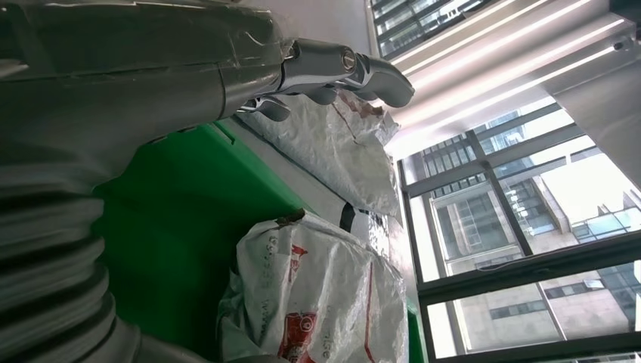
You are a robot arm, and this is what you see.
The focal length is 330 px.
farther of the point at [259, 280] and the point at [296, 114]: the point at [296, 114]
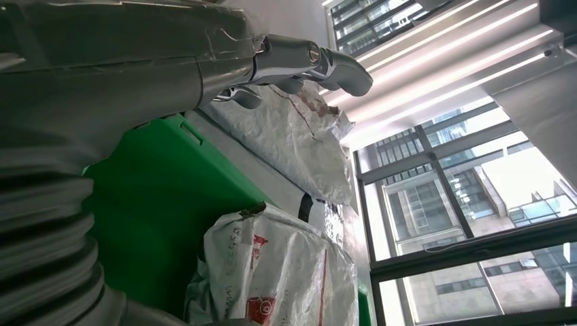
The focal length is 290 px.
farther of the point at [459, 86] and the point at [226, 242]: the point at [459, 86]
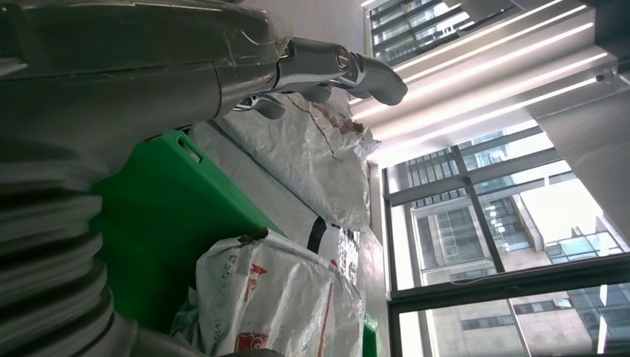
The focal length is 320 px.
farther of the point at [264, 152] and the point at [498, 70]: the point at [498, 70]
